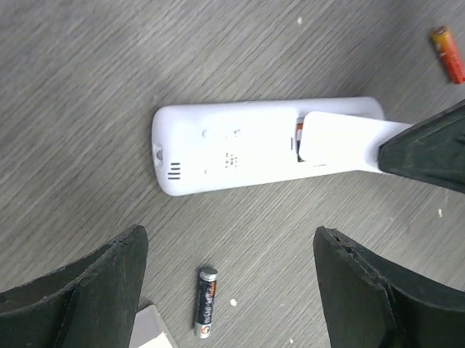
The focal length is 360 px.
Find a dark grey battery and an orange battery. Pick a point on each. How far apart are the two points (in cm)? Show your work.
Dark grey battery: pixel (207, 273), depth ≈ 20.7 cm
Orange battery: pixel (441, 36), depth ≈ 23.9 cm
Offset across the image ≈ 21.5 cm
Depth offset = 23.9 − 20.7 = 3.2 cm
Straight-line distance = √(offset across the image² + depth offset²) = √(21.5² + 3.2²) = 21.7 cm
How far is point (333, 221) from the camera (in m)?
0.25
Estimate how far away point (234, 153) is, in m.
0.18
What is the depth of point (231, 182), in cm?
18.9
